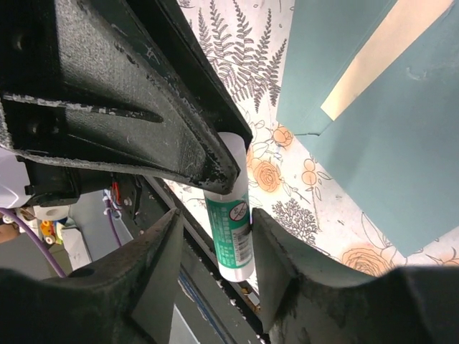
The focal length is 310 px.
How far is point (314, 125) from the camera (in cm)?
22.0
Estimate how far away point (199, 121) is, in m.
0.102
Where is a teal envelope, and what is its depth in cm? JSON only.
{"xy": [417, 150], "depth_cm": 17.2}
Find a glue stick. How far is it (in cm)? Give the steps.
Position in the image: (226, 206)
Opposite edges: (206, 208), (248, 205)
Span in pixels = √((248 - 206)² + (208 - 205)²) = 42 px
True span ≈ 1.7 cm
Distance = focal length × true span / span in pixels = 310 × 1.7 / 42 = 12.5 cm
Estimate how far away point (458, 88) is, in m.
0.152
